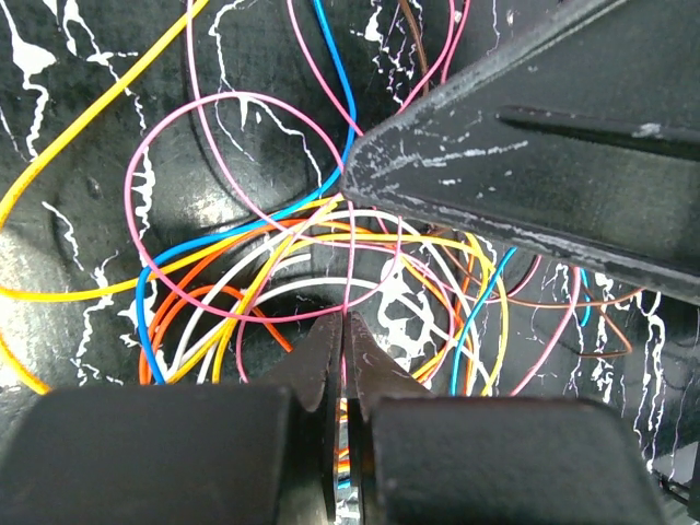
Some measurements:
The spot at pixel x=140, y=371 appears at a camera distance of 0.123 meters.
From the viewpoint of this photo, the spot at pixel x=115, y=190 is 0.116 meters away.
The camera is separated from the spot at pixel x=44, y=381 by 0.116 meters.
Seen from the camera, the spot at pixel x=362, y=35 lies at a depth of 0.140 meters.
The spot at pixel x=590, y=22 and the spot at pixel x=44, y=381 are 0.151 meters apart.
In the depth comparison of the spot at pixel x=590, y=22 and the spot at pixel x=84, y=317, the closer one is the spot at pixel x=590, y=22.
Measured from the camera, the spot at pixel x=660, y=175 is 0.072 meters away.
